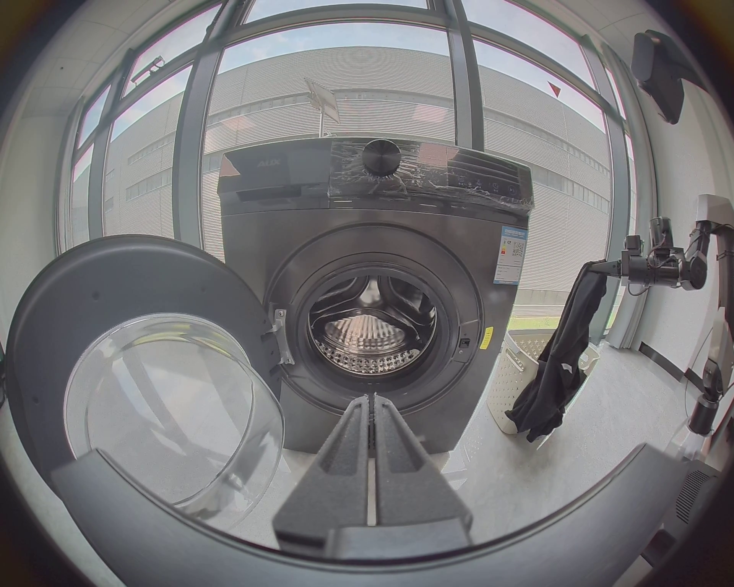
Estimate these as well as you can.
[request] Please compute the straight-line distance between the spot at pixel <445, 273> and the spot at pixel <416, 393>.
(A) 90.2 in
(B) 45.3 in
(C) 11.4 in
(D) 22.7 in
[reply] C
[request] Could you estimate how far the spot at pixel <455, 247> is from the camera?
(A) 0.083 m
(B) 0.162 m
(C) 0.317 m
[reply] C
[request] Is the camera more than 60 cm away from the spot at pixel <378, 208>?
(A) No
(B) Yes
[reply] A
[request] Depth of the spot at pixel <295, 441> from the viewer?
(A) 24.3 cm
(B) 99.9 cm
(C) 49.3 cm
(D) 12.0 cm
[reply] C
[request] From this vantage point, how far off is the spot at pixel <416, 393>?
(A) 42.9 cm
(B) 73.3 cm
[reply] A
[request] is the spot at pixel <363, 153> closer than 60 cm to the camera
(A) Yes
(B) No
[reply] A
